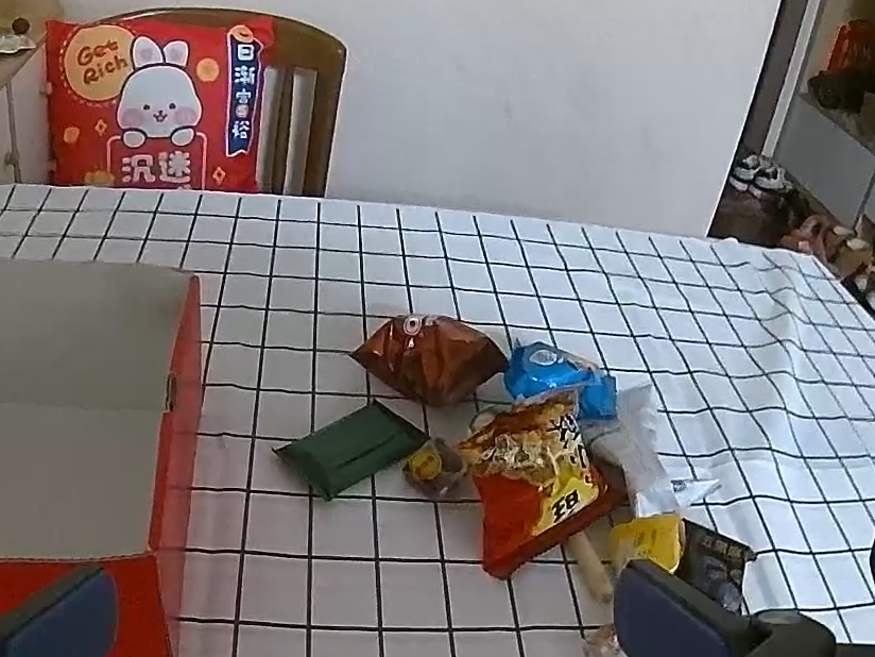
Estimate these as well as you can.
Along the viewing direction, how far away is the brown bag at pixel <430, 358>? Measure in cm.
Roughly 53.0 cm.
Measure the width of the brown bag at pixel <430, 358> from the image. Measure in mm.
Roughly 77 mm.
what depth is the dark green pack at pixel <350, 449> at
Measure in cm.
Roughly 49.9 cm.
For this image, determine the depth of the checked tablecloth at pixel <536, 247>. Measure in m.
Roughly 0.748 m.
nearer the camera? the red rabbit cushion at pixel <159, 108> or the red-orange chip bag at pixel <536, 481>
The red-orange chip bag.
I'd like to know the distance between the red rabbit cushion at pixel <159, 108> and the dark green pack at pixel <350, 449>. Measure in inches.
Roughly 33.1 in.
